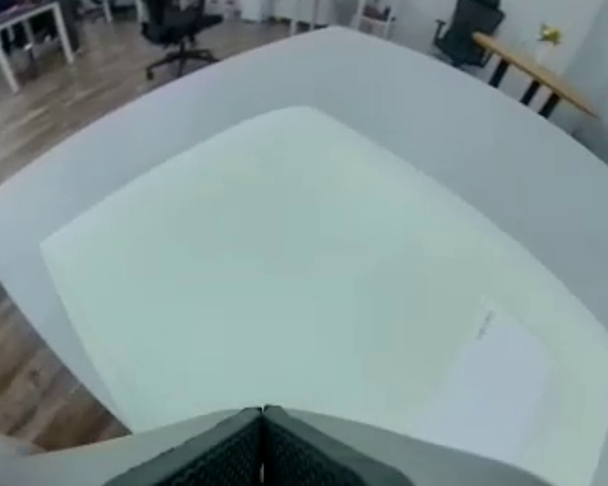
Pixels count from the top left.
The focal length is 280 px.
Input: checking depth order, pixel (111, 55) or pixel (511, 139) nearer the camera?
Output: pixel (511, 139)
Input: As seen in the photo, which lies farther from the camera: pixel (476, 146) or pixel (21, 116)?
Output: pixel (21, 116)
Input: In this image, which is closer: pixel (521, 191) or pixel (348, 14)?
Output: pixel (521, 191)
